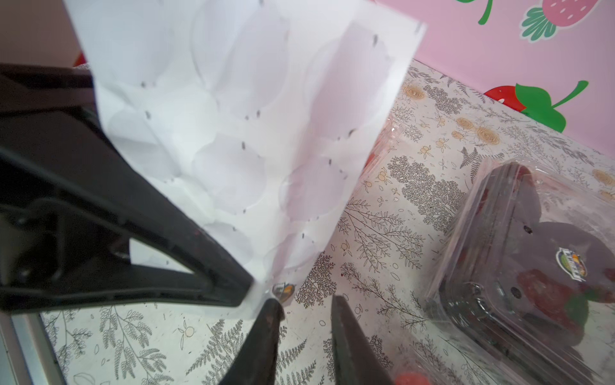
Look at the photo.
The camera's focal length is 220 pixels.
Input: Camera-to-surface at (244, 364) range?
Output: Estimated at 6.2 centimetres.
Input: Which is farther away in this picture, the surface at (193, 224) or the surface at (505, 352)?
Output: The surface at (505, 352) is farther.
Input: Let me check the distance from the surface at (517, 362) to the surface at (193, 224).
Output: The distance is about 23.5 centimetres.
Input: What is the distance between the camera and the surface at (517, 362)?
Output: Estimated at 15.7 centimetres.
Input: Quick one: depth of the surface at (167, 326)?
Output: It's 21.2 centimetres away.
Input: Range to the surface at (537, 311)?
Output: About 16.4 centimetres from the camera.
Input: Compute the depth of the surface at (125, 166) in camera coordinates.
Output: It's 6.6 centimetres away.
